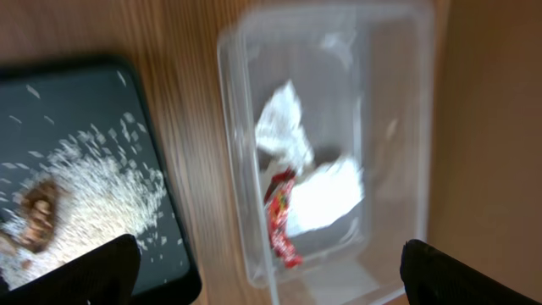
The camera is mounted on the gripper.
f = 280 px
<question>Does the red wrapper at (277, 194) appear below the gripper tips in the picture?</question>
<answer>no</answer>
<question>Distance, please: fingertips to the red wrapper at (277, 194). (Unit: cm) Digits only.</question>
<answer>20.2</answer>
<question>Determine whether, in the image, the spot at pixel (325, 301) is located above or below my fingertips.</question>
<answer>below</answer>
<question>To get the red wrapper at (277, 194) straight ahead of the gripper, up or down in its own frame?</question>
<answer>down</answer>
